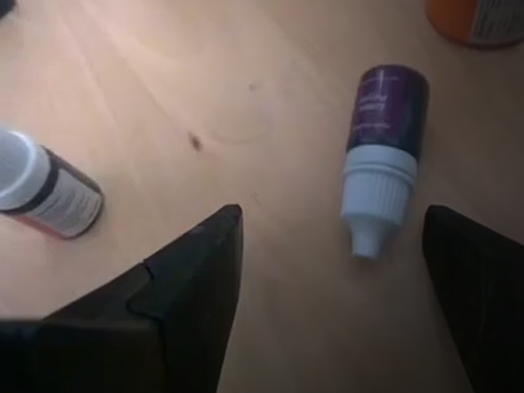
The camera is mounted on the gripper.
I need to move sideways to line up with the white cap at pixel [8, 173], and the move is 7.7 cm left.
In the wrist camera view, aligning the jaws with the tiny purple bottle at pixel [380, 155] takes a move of 0.8 cm right and 1.8 cm up.
